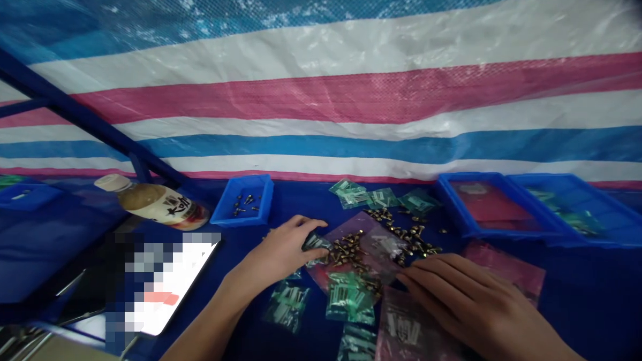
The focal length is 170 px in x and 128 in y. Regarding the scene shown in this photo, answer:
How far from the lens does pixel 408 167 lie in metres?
0.350

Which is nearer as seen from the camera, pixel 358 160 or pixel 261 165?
pixel 358 160

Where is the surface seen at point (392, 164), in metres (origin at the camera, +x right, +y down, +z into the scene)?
(0.149, -0.043, 0.362)

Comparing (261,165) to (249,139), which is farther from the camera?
(261,165)

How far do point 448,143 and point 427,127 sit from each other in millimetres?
67

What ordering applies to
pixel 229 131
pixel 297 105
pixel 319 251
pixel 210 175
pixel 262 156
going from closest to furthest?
pixel 297 105, pixel 319 251, pixel 229 131, pixel 262 156, pixel 210 175

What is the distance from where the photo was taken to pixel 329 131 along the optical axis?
29.1 centimetres

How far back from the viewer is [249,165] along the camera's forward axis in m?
0.433

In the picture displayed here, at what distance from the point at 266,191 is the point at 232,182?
0.324ft

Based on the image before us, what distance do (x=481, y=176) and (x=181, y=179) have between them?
724mm

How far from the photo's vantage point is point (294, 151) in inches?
14.84

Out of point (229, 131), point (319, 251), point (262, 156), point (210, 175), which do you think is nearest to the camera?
point (319, 251)

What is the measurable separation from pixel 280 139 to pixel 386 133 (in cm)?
20.6

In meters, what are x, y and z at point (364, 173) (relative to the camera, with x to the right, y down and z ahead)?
(0.100, -0.023, 0.396)

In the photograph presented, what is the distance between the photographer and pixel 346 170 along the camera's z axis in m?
0.390

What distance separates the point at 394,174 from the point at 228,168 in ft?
1.374

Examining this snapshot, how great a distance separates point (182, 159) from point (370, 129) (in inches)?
19.32

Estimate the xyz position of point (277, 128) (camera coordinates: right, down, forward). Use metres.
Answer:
(-0.082, -0.129, 0.309)

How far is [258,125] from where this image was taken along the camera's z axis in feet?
1.010

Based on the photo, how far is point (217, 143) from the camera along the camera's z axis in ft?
1.269

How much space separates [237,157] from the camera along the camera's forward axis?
0.422m

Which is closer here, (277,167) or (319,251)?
(319,251)

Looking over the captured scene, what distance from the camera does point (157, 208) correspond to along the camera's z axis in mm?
262
